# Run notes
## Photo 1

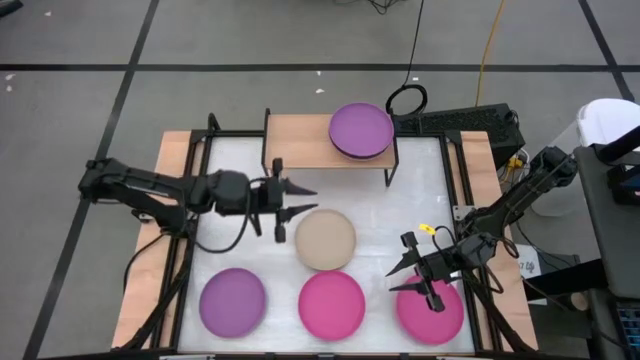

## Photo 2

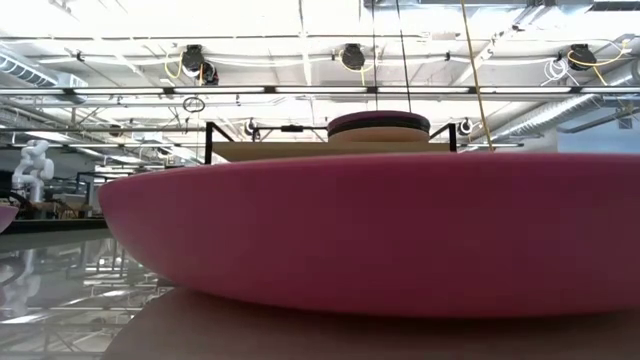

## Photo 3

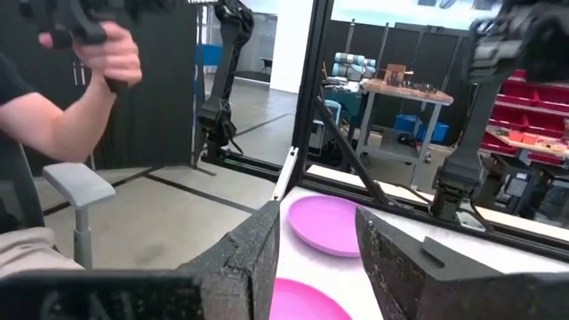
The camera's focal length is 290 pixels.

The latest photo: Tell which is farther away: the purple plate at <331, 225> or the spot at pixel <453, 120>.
The spot at pixel <453, 120>.

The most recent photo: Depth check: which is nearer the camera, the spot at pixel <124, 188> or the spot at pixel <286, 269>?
The spot at pixel <286, 269>.

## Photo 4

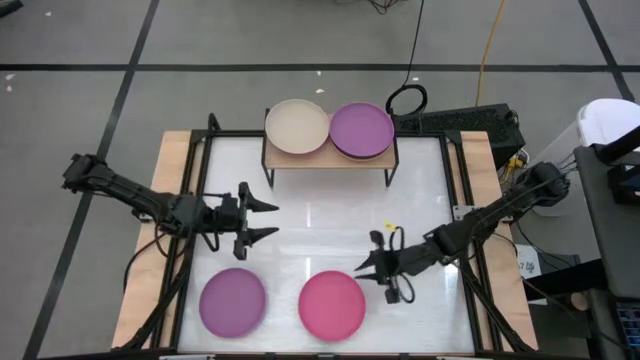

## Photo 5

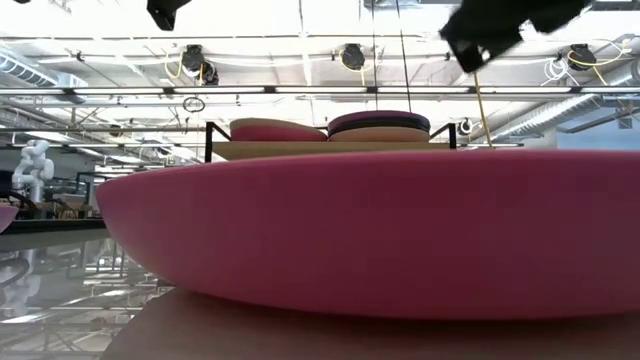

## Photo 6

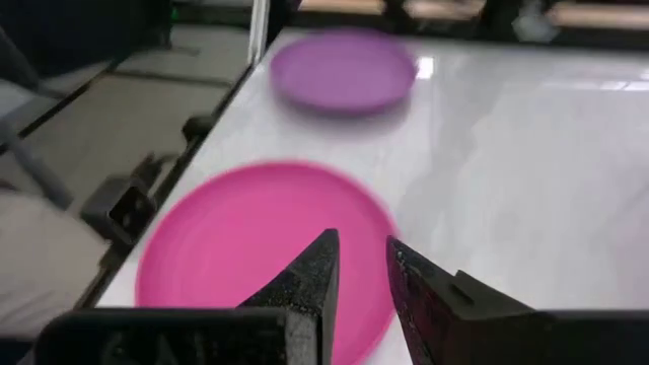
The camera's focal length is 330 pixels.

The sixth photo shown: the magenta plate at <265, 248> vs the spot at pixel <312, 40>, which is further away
The spot at pixel <312, 40>.

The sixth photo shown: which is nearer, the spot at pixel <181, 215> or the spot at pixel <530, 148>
The spot at pixel <181, 215>.

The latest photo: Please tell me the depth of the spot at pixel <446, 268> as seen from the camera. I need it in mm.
267 mm.

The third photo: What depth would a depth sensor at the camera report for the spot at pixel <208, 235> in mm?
1778 mm.

